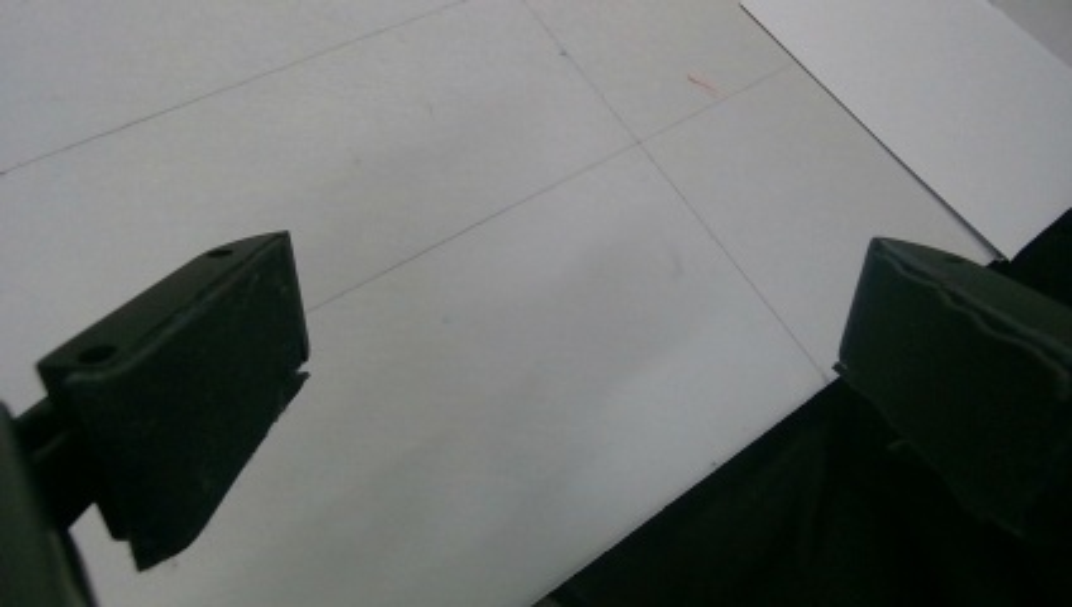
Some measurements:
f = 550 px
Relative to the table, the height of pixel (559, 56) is 0.0 inches.
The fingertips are 2.2 inches off the table.
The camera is 6.3 inches above the table.
